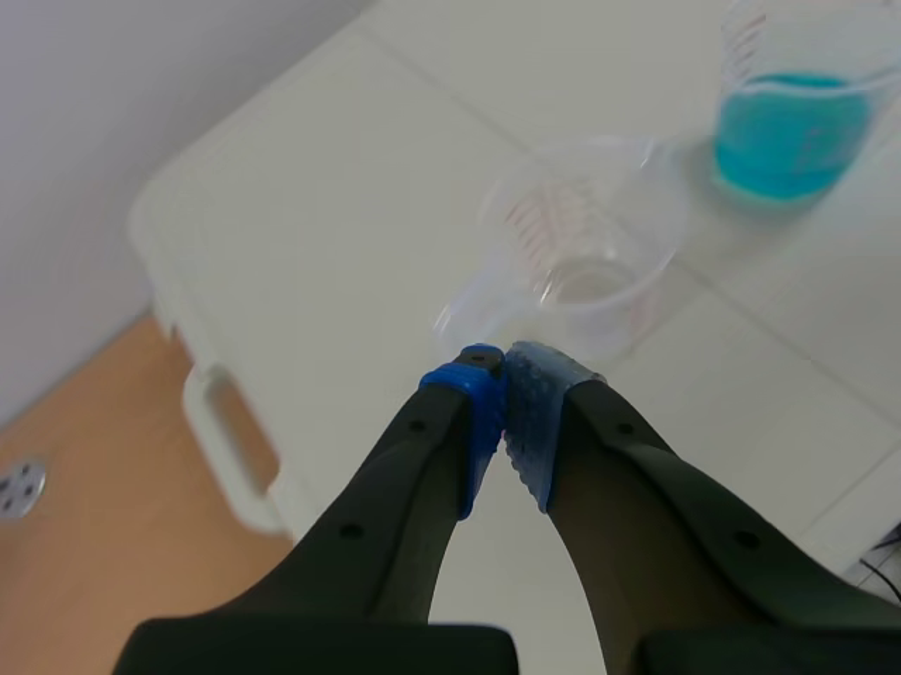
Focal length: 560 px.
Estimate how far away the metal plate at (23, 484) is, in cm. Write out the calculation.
Real size ≈ 6.8 cm
Edges: (23, 461), (23, 515)
Apparent size = 515 − 461 = 54 px
Depth = focal length × real size / apparent size = 560 × 6.8 / 54 = 70.5 cm
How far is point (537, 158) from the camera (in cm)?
38.0
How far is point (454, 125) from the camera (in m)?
0.414
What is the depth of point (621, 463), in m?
0.078
